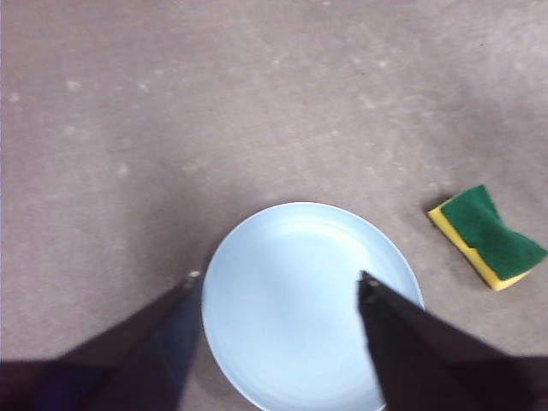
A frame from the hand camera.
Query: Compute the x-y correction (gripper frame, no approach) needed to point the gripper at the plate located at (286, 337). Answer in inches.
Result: 0.2 inches right and 6.4 inches down.
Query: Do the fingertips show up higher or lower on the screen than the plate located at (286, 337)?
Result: Higher.
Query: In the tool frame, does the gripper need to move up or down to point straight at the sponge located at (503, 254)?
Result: Down.
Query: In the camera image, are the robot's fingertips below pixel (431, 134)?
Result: Yes.
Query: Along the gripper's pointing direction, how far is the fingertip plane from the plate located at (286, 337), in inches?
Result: Roughly 6.8 inches.
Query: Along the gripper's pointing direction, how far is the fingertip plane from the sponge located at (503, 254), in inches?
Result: Roughly 9.3 inches.
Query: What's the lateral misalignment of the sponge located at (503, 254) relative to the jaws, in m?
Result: 0.224 metres right.
